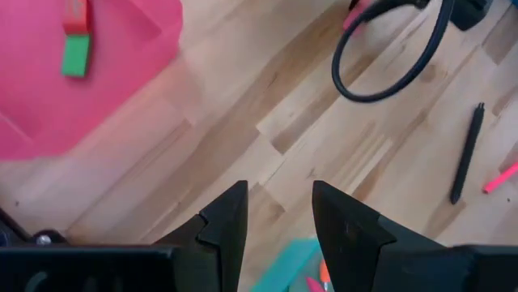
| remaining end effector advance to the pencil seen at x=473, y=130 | 0.233 meters |
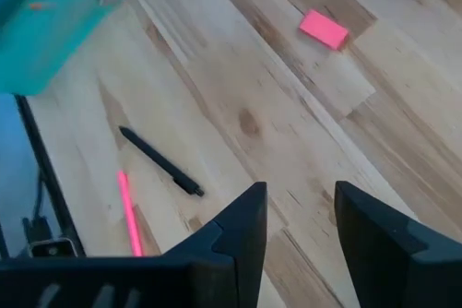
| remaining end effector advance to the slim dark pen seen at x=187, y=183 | 0.172 meters |
